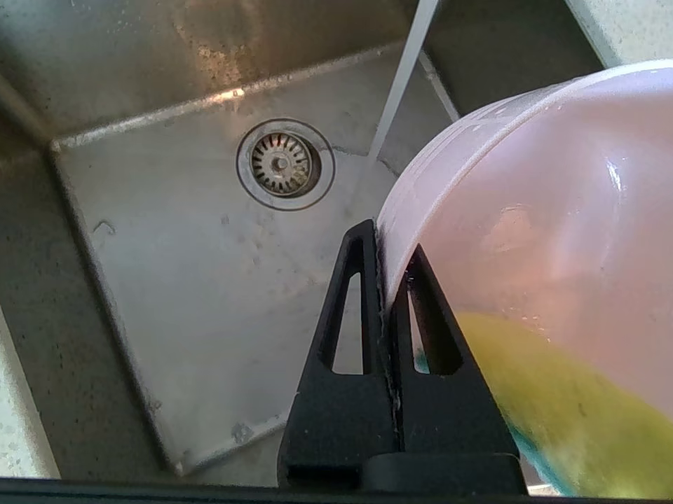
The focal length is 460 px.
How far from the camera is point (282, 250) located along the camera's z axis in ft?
1.689

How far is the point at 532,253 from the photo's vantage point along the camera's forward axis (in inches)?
6.90

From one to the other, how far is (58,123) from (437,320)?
511mm

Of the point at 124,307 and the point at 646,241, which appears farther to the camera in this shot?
the point at 124,307

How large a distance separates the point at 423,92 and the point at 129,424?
50.6 cm

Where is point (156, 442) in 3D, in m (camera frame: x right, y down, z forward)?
(-0.178, 0.189, 0.444)

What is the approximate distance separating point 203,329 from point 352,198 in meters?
0.224

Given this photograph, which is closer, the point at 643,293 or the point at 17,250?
the point at 643,293

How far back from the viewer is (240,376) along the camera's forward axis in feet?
1.518

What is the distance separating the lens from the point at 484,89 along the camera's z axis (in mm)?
479

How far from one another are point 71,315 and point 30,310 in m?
0.071

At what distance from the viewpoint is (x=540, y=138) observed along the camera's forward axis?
0.150m

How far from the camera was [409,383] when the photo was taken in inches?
3.38

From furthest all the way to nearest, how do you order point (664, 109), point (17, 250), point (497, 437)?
point (17, 250) > point (664, 109) > point (497, 437)

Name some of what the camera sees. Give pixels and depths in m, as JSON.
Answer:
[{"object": "sink", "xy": [198, 279], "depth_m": 0.490}, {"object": "drain", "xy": [282, 163], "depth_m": 0.549}, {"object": "small pale pink bowl", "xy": [584, 230], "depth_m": 0.170}]

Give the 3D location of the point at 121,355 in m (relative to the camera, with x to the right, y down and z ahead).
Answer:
(-0.219, 0.105, 0.458)

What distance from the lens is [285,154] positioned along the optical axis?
21.75 inches

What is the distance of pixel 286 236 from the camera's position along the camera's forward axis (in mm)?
522
